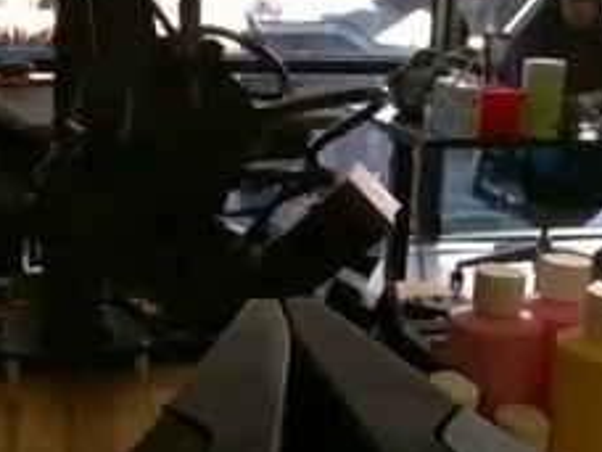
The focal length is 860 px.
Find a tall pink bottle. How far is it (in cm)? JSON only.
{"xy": [500, 355], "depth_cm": 45.2}
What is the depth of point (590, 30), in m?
2.82
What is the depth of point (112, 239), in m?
0.43
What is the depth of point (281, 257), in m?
0.42
